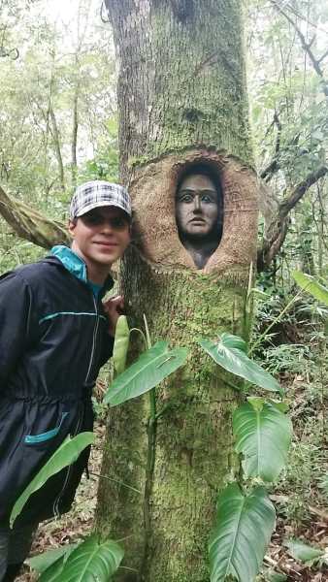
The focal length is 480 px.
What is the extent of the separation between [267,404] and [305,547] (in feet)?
3.95

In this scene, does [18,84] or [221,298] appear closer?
[221,298]

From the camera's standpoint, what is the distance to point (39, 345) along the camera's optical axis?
1878 mm

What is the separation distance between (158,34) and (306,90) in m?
3.53

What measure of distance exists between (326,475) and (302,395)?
1.35 meters

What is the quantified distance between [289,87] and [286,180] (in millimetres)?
989

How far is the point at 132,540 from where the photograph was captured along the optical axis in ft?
6.61

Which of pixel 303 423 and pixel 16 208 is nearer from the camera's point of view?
pixel 16 208

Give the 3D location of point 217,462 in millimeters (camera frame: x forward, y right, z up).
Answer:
(1979, 223, -710)

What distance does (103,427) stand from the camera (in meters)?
4.67

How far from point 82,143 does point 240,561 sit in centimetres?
1309

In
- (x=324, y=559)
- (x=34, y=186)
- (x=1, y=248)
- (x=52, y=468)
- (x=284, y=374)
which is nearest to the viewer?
(x=52, y=468)

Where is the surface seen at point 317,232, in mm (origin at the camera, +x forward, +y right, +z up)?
(5672, 1826, 697)

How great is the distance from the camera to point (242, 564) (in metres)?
1.46

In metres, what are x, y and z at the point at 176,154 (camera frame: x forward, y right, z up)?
(2.09, 0.05, 0.60)

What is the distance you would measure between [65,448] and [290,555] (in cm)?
188

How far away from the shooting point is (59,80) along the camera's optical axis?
11523mm

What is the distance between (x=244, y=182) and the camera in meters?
2.12

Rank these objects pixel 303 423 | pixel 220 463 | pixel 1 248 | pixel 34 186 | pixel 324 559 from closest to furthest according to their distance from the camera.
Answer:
pixel 220 463, pixel 324 559, pixel 303 423, pixel 1 248, pixel 34 186

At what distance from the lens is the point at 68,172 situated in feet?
39.2

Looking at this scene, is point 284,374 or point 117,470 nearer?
point 117,470

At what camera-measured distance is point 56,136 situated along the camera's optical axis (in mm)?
11797

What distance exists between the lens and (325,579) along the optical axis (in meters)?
2.53
